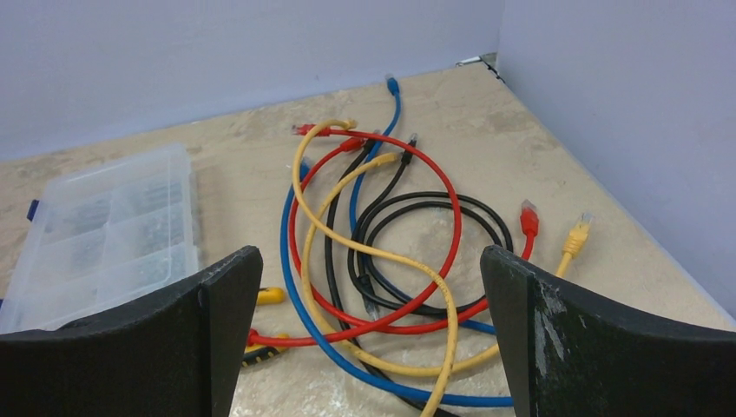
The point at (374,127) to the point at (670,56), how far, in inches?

I get 11.1in.

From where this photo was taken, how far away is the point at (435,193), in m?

I'd estimate 0.352m.

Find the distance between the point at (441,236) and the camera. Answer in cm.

That's 32.8cm.

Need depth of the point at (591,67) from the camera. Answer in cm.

The camera is 36.8cm from the point at (591,67).

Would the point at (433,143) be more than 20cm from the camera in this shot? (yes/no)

Yes

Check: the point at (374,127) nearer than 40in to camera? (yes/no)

Yes

